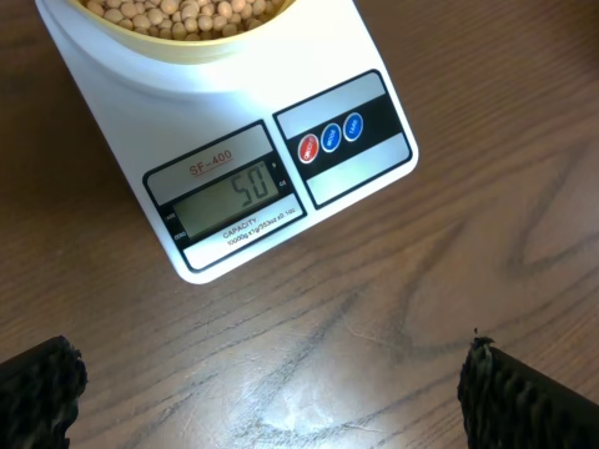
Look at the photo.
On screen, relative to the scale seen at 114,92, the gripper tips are lower.
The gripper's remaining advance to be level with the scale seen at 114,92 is 0.127 metres.
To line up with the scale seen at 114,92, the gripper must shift left.
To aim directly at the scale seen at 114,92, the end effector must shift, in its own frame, up.
